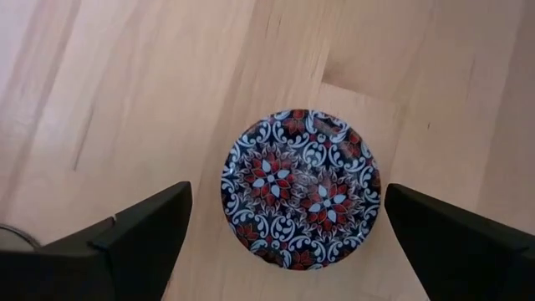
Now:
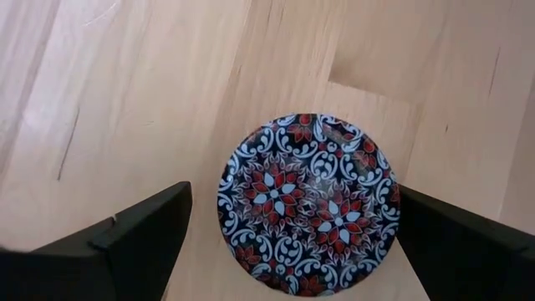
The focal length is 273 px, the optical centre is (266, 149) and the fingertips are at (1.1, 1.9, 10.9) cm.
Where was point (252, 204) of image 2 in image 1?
[251, 187]
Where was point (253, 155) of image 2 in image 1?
[253, 145]
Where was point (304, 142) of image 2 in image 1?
[297, 134]
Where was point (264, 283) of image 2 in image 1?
[261, 257]
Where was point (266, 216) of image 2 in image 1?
[263, 198]
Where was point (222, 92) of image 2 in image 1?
[225, 91]
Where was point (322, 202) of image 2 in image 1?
[312, 186]
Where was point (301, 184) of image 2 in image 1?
[294, 170]
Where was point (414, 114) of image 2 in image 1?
[399, 114]
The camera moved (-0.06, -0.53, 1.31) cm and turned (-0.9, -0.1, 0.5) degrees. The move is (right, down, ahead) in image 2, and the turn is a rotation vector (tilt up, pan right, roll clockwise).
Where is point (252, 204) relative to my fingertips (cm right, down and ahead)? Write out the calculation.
Match in image 1: (251, 187)
Lens distortion: small
Without the rotation = (251, 187) rotated by (0.9, 0.1, -0.5) degrees = (252, 183)
Disparity in y = 183 - 204 = -21 px
Pixels from centre = 183 - 149 = 34 px
Depth = (focal length · move down - pixels from centre · move ahead) / disparity = (273 · (-0.53) - 34 · 1.31) / (-21) = (-144.69 - 44.54) / (-21) = -189.23 / (-21) = 9.0 cm
Right of the camera = (x - centre x) · depth / focal length = (252 - 266) · 9.0 / 273 = -0.5 cm
Down from the camera = (y - centre y) · depth / focal length = (204 - 149) · 9.0 / 273 = 1.8 cm
Offset = (right, down, depth) - fingertips = (-0.5, 1.8, 9.0) - (1.1, 1.9, 10.9) = (-1.6, -0.1, -1.9) cm
Would the fingertips close on that exact spot? yes
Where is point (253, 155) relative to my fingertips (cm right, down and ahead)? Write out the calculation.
Match in image 1: (253, 145)
Lens distortion: small
Without the rotation = (253, 145) rotated by (0.9, 0.1, -0.5) degrees = (253, 141)
Disparity in y = 141 - 155 = -14 px
Pixels from centre = 141 - 149 = -8 px
Depth = (focal length · move down - pixels from centre · move ahead) / disparity = (273 · (-0.53) - (-8) · 1.31) / (-14) = (-144.69 - (-10.48)) / (-14) = -134.21 / (-14) = 9.6 cm
Right of the camera = (x - centre x) · depth / focal length = (253 - 266) · 9.6 / 273 = -0.5 cm
Down from the camera = (y - centre y) · depth / focal length = (155 - 149) · 9.6 / 273 = 0.2 cm
Offset = (right, down, depth) - fingertips = (-0.5, 0.2, 9.6) - (1.1, 1.9, 10.9) = (-1.6, -1.7, -1.3) cm
Would the fingertips close on that exact spot? no
